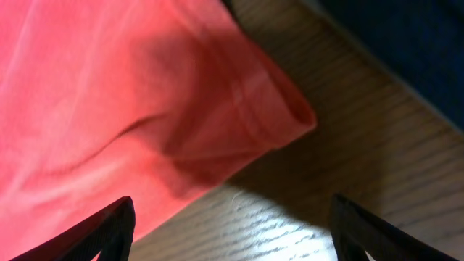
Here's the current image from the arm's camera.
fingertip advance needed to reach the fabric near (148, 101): 0.051 meters
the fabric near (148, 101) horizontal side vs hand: left
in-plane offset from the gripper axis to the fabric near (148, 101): 0.044 meters to the left, 0.032 meters up
